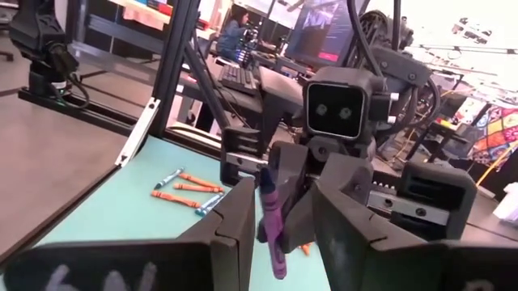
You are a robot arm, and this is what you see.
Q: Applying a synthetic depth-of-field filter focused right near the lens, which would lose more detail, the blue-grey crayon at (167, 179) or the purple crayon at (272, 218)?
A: The blue-grey crayon.
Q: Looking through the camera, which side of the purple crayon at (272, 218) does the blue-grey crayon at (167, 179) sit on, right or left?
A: Left.
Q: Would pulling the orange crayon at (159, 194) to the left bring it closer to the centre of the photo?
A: No.
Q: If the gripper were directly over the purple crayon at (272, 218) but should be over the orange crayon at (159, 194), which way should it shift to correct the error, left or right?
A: Left.
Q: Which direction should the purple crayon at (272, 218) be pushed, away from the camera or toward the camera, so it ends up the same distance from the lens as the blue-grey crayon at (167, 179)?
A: Away from the camera.
